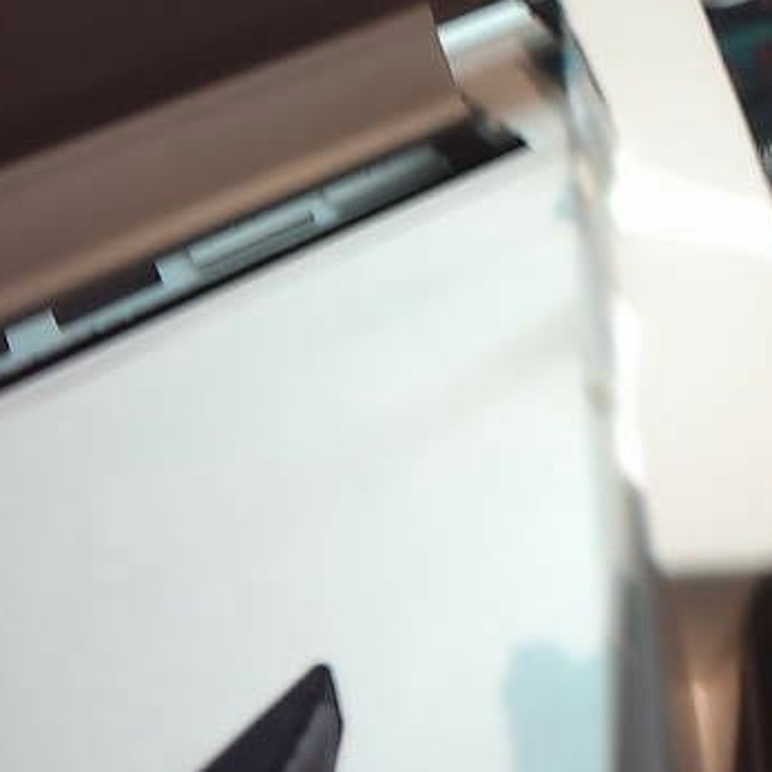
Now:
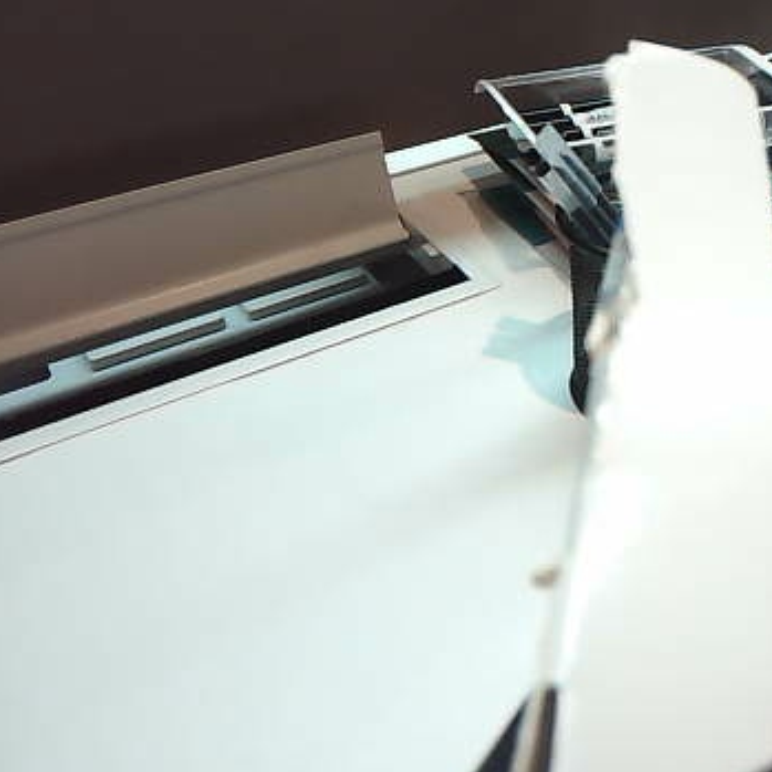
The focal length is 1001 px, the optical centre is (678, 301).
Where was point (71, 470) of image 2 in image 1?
[190, 358]
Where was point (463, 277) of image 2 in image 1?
[526, 147]
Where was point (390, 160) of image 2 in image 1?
[442, 33]
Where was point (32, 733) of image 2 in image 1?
[190, 588]
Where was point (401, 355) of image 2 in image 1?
[475, 225]
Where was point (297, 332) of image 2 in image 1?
[376, 214]
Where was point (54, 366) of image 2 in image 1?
[161, 265]
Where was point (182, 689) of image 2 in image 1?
[316, 539]
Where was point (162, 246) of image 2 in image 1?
[239, 143]
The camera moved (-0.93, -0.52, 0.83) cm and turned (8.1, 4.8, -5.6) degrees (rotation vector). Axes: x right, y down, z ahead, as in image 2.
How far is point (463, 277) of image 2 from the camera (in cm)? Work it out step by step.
Match in image 1: (526, 147)
Lens distortion: small
Corrected for the turn = (526, 147) rotated by (-8.1, -4.8, 5.6) degrees = (450, 270)
Disparity in x = 450 − 463 = -13 px
Pixels from centre = 450 − 678 = -228 px
Depth = (focal length × move right − pixels from centre × move ahead) / disparity = (1001 × (-0.93) − (-228) × 0.83) / (-13) = (-930.93 − (-189.24)) / (-13) = -741.69 / (-13) = 57.1 cm
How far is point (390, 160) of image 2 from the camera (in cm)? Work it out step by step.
Match in image 1: (442, 33)
Lens distortion: small
Corrected for the turn = (442, 33) rotated by (-8.1, -4.8, 5.6) degrees = (380, 150)
Disparity in x = 380 − 390 = -10 px
Pixels from centre = 380 − 678 = -298 px
Depth = (focal length × move right − pixels from centre × move ahead) / disparity = (1001 × (-0.93) − (-298) × 0.83) / (-10) = (-930.93 − (-247.34)) / (-10) = -683.59 / (-10) = 68.4 cm
